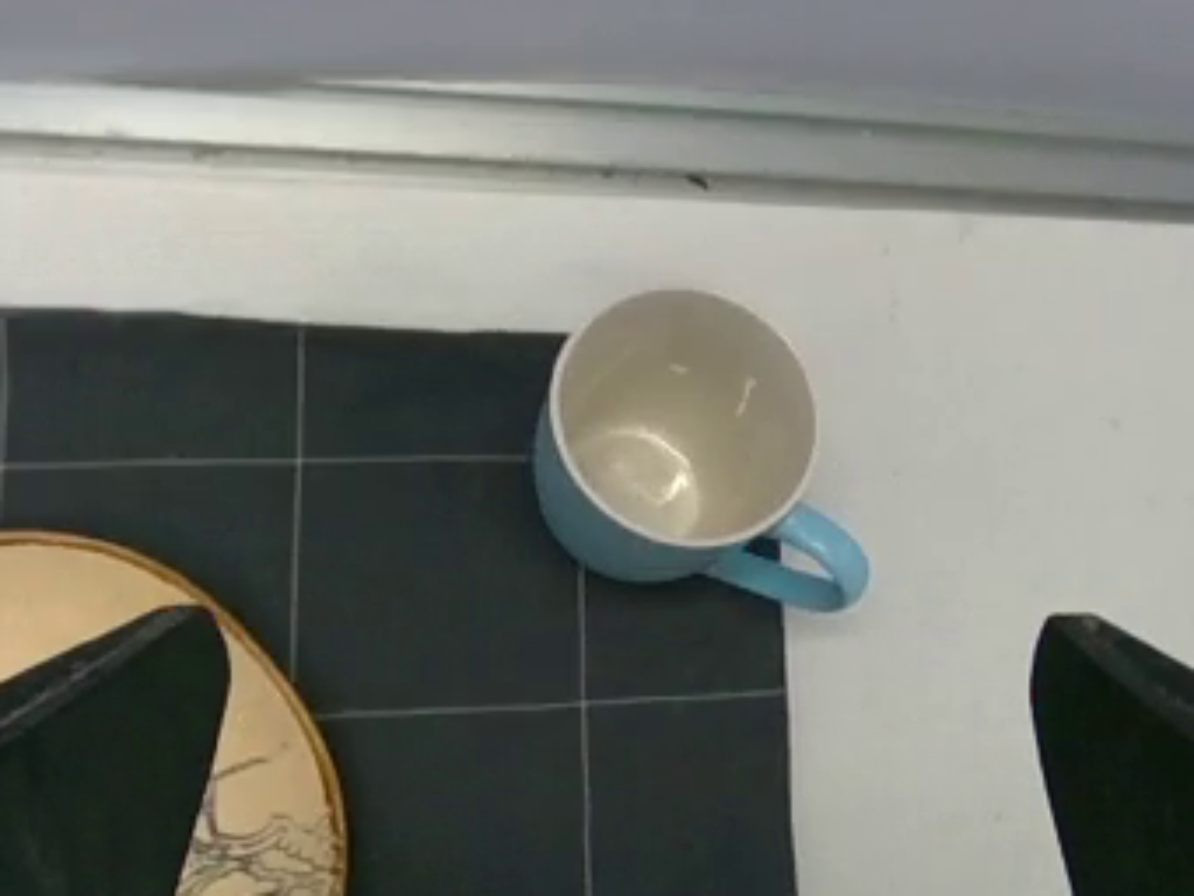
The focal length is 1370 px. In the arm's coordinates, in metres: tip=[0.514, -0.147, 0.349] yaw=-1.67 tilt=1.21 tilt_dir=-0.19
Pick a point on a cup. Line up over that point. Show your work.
Cup: at (688, 446)
Going straight down, the gripper lands at: (422, 830)
Error right in the image ≈ 0.076 m
Error up in the image ≈ 0.124 m
Image right, in the arm's axes = (cos(yaw), sin(yaw)) = (cos(-1.67), sin(-1.67)) = (-0.099, -0.995)
Image up, in the arm's axes = (-sin(yaw), cos(yaw)) = (0.995, -0.099)
Move = error right × image right + error up × image up = 0.076 × (-0.099, -0.995) + 0.124 × (0.995, -0.099) = (0.116, -0.088) m
Target = tip + move = (0.514, -0.147) + (0.116, -0.088) = (0.630, -0.235) m
Distance to move = √(0.116² + (-0.088)²) = 0.146 m
Lined up before the move (within 0.02 m)? 0.146 ≥ 0.02, so no
